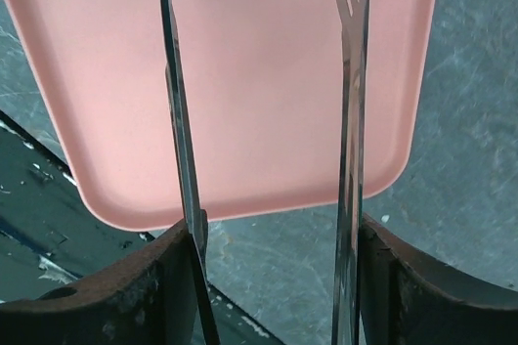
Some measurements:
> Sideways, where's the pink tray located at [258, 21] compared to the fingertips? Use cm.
Left: 1.0 cm.
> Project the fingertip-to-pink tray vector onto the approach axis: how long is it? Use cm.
12.2 cm.
